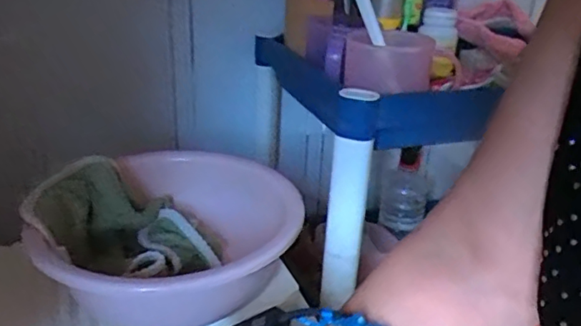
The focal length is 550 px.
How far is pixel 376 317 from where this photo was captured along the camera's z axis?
326mm

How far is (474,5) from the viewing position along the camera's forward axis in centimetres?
84.4

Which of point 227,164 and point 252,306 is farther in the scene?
point 227,164

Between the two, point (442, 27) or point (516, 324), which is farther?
point (442, 27)

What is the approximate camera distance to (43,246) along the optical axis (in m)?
0.402

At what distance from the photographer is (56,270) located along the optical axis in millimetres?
382

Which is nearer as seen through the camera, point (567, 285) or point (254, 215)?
point (567, 285)

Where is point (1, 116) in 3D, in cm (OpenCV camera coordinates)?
(-42.5, -6.9, 80.4)

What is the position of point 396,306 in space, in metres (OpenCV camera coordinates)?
(0.063, 0.085, 0.325)

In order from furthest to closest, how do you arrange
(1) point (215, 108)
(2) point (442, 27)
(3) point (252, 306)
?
(1) point (215, 108), (2) point (442, 27), (3) point (252, 306)

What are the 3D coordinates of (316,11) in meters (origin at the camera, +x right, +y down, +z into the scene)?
(0.032, -0.184, 0.662)

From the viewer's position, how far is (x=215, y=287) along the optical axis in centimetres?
37.8

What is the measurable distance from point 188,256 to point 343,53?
0.257m

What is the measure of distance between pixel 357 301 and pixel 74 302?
23.3cm

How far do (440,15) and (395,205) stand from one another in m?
0.294

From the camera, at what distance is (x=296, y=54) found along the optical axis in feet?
2.075

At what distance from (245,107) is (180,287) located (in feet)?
1.672

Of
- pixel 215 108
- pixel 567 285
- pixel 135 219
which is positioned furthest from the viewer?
pixel 215 108

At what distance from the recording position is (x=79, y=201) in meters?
0.488

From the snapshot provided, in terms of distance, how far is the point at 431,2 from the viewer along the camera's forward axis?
0.740 meters

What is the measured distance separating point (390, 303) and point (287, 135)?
537mm

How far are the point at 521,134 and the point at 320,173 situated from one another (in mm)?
600

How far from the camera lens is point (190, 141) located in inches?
33.16
